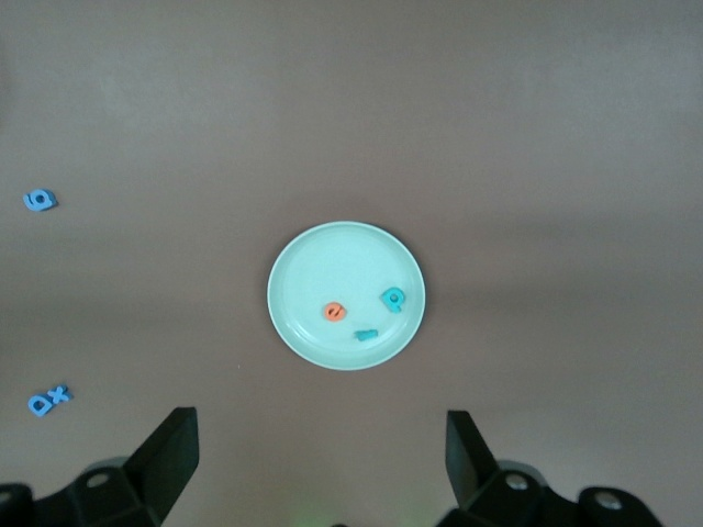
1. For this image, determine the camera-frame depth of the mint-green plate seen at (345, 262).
0.544 m or so.
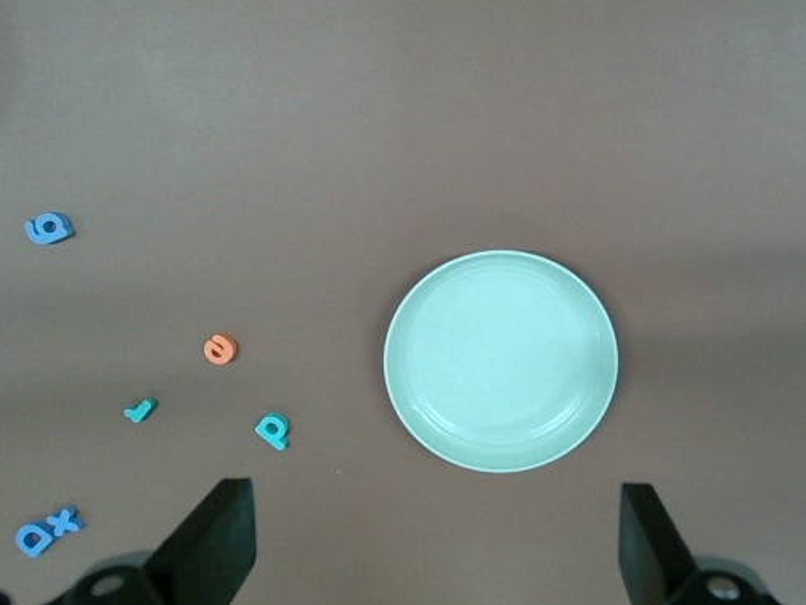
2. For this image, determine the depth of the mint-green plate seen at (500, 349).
0.546 m or so.
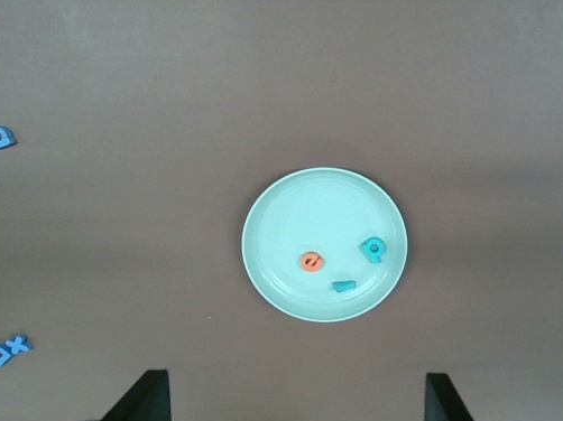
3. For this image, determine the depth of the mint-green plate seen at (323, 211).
0.529 m or so.
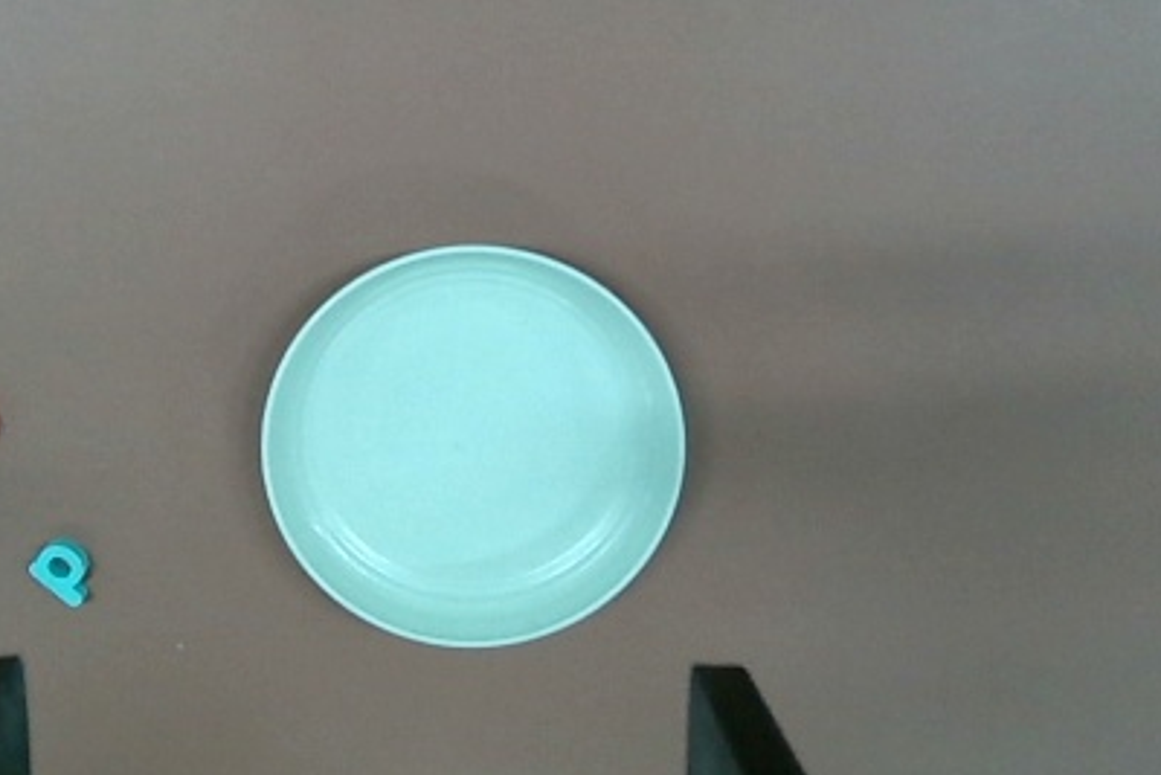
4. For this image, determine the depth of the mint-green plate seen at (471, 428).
0.547 m or so.
